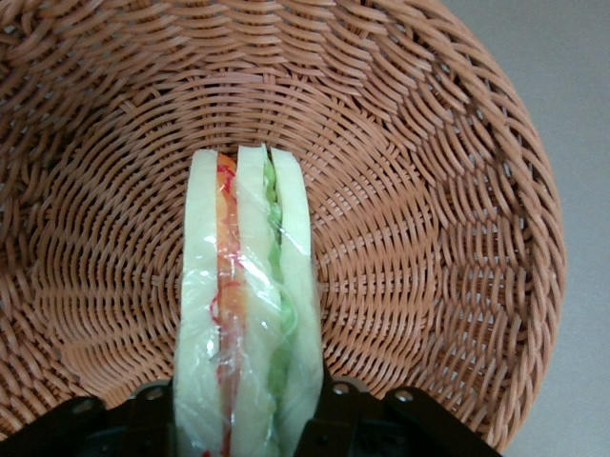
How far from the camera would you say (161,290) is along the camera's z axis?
7.79 inches

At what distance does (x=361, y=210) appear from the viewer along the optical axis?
0.19m

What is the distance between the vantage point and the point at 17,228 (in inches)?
7.31

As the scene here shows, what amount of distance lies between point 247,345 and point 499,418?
0.12 m

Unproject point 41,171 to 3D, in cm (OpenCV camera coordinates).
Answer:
(-13.3, -3.1, 18.3)

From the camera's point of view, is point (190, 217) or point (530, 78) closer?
point (190, 217)

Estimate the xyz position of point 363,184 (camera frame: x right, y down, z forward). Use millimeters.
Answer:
(28, -25, 186)

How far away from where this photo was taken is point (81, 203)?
189mm

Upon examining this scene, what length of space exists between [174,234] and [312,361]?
0.351 ft

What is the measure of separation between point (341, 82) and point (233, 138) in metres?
0.06

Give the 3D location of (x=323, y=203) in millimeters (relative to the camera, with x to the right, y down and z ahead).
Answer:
(8, -15, 188)

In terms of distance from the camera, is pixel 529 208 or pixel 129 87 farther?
pixel 129 87

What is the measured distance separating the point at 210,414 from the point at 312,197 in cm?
11.0

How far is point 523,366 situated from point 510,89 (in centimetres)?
11.7

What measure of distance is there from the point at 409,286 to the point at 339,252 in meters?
0.04

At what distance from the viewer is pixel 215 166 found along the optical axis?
0.485 feet

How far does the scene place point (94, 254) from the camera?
19.1 centimetres

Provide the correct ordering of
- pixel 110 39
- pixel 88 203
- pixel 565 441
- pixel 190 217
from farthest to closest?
pixel 565 441, pixel 88 203, pixel 110 39, pixel 190 217

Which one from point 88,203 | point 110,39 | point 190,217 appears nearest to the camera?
point 190,217

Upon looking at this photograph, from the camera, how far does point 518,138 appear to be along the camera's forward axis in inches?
5.75

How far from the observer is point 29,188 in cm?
18.2

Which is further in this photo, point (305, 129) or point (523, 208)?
point (305, 129)

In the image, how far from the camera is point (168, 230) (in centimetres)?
19.3
